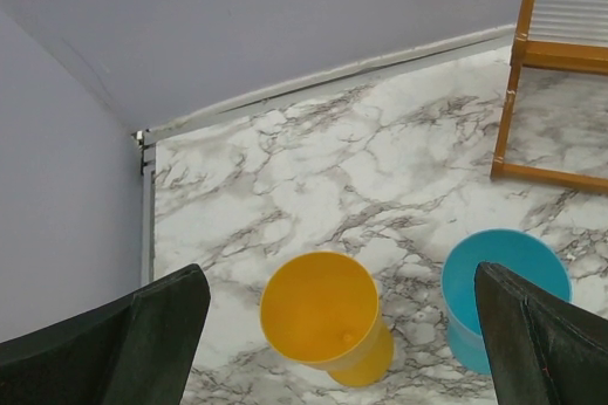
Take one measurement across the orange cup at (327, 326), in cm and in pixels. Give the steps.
Real size ≈ 8.8 cm
Opposite edges: (308, 365), (359, 264)
Size in pixels = sqrt((359 - 308)^2 + (365 - 264)^2) = 113 px
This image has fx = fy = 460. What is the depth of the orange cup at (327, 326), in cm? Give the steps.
Distance = focal length * real size / size in pixels = 460 * 8.8 / 113 = 35.8 cm
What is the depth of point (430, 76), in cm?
61.3
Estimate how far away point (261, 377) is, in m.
0.470
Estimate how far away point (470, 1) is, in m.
0.599
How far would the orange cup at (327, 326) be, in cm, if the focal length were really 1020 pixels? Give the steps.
Distance = focal length * real size / size in pixels = 1020 * 8.8 / 113 = 79.4 cm
